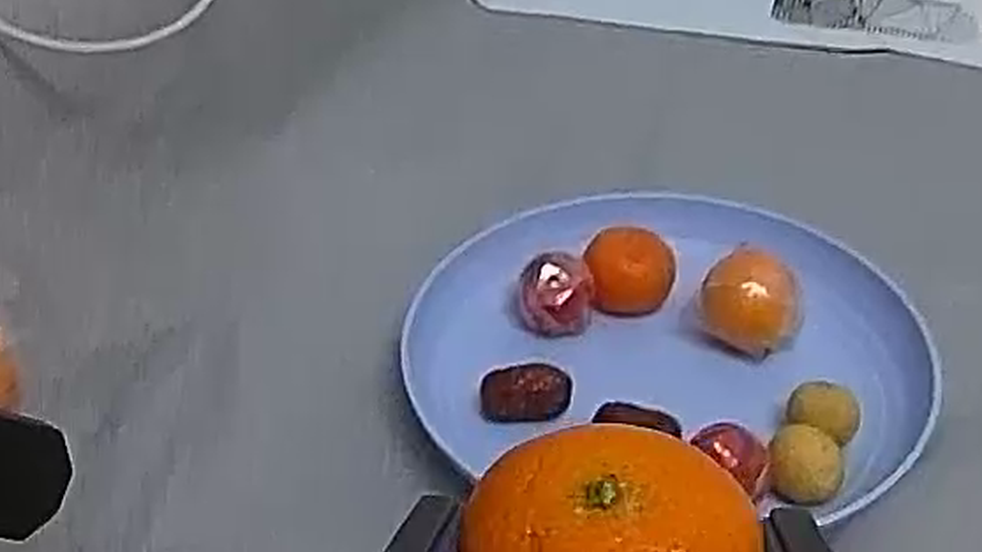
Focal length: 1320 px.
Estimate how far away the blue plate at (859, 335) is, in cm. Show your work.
Actual span ≈ 20.4 cm
Edges: (407, 313), (938, 383)
Apparent span = √((938 − 407)² + (383 − 313)²) = 536 px
Distance from the camera = focal length × actual span / apparent span = 1320 × 20.4 / 536 = 50.2 cm
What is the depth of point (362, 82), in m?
0.646
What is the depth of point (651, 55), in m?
0.723
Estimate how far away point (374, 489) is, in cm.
45.0
